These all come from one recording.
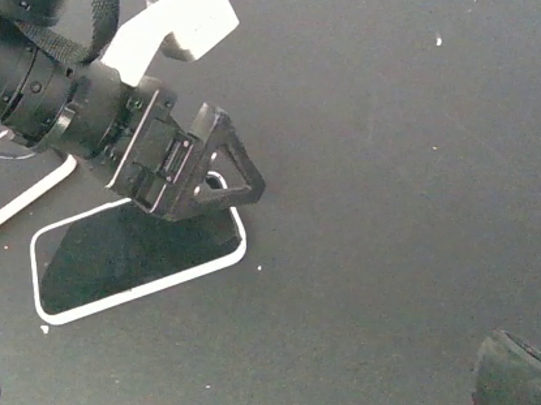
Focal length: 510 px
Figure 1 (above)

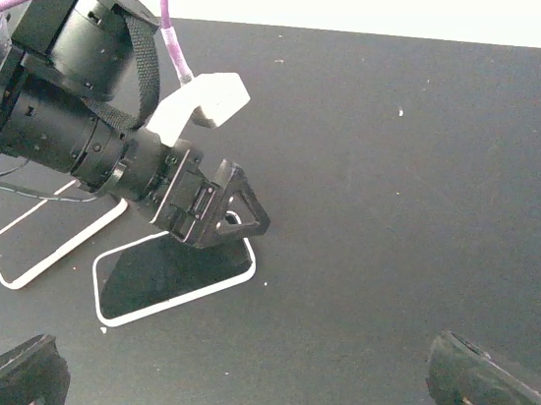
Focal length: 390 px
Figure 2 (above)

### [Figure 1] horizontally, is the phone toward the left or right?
left

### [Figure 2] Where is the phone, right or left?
left

